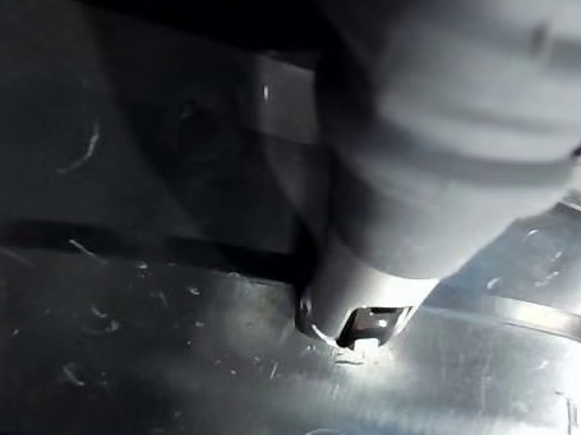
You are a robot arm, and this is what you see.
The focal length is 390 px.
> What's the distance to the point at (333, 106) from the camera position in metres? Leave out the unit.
0.066
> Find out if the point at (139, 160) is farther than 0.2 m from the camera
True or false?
false
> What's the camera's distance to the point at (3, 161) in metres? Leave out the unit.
0.138
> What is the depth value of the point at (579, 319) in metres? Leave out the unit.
0.131
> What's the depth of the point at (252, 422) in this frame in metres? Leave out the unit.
0.145
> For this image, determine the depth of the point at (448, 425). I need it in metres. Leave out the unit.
0.138
